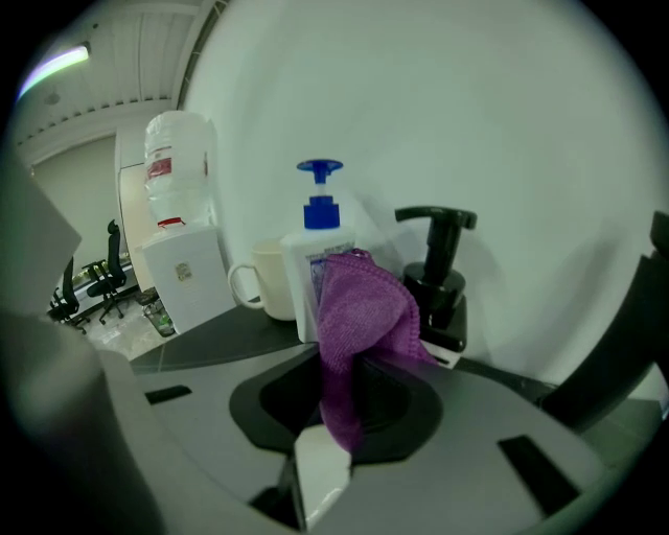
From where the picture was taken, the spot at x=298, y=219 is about 22.3 cm away.
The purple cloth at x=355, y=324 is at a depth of 9.0 cm.
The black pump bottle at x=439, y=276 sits 9.2 cm from the camera.
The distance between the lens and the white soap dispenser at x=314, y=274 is 12.1 cm.
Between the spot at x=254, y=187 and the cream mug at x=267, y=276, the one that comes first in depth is the cream mug at x=267, y=276.
